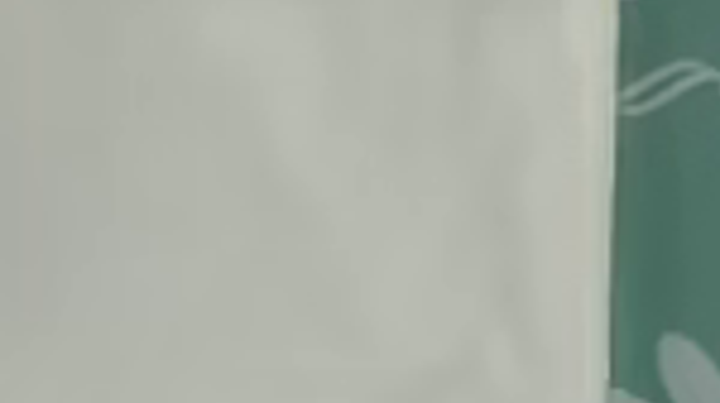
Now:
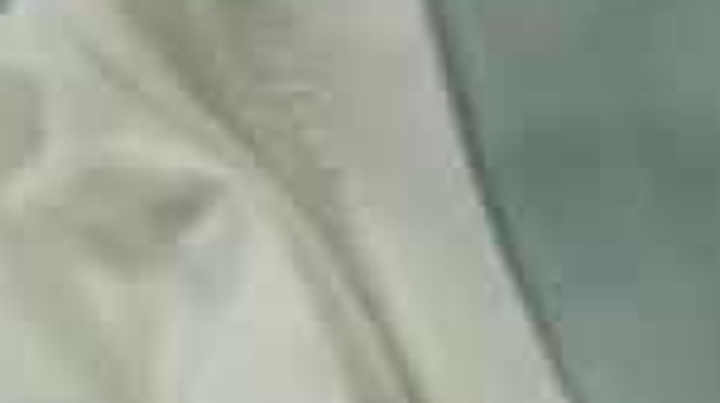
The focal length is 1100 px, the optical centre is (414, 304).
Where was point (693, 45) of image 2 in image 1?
out of view
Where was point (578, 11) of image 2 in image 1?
out of view
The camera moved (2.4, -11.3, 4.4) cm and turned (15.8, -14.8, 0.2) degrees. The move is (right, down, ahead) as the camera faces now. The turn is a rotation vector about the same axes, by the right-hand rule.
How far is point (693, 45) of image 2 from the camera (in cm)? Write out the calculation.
Same point in image 1: out of view, so can't triangulate
Estimated depth: about 16.3 cm
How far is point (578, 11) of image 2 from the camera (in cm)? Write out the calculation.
Same point in image 1: out of view, so can't triangulate
Estimated depth: about 17.2 cm
